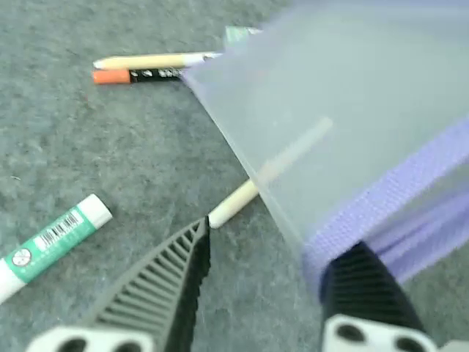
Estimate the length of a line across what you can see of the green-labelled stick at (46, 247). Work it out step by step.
True size ≈ 1.9 cm
Edges: (36, 233), (56, 260)
Apparent size = √((56 - 36)² + (260 - 233)²) = 34 px
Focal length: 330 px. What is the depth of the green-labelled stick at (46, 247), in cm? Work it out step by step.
Distance = focal length · true size / apparent size = 330 · 1.9 / 34 = 18.4 cm
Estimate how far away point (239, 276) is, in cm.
23.2
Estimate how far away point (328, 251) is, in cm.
10.4
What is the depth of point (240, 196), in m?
0.243
